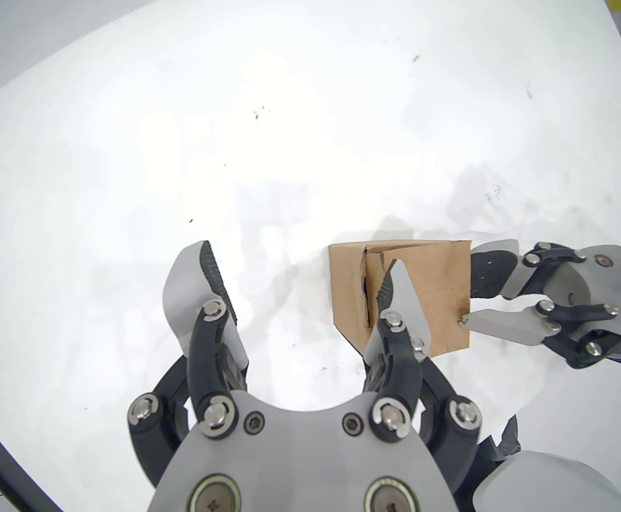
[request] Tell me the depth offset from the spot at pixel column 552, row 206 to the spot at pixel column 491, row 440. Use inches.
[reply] 16.3 inches
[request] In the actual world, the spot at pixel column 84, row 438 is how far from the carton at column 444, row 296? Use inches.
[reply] 13.6 inches
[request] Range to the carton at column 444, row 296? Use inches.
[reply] 6.3 inches
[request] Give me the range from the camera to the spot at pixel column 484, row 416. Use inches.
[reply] 10.9 inches
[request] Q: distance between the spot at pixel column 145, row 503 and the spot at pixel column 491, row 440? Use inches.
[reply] 37.7 inches
